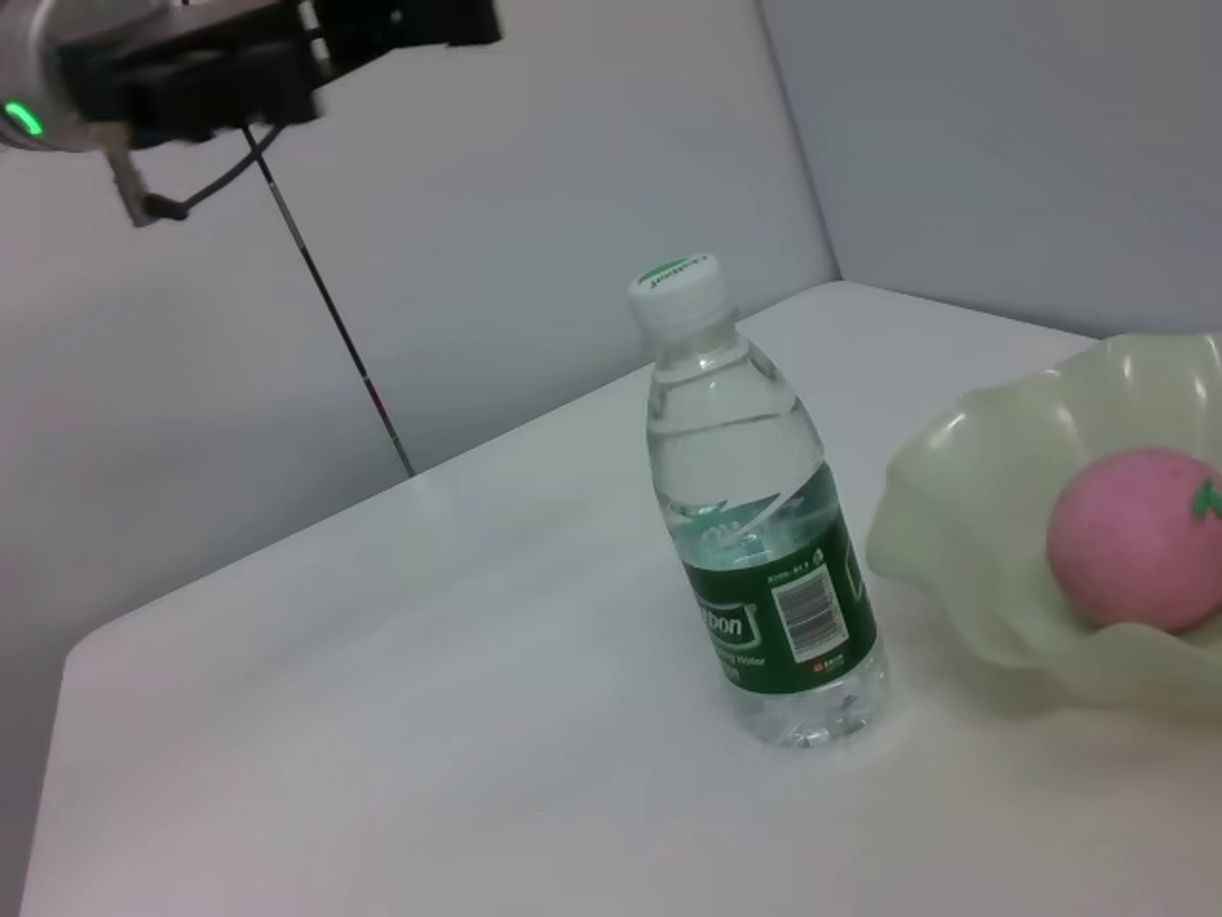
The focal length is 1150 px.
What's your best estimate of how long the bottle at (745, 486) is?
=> 0.177 m
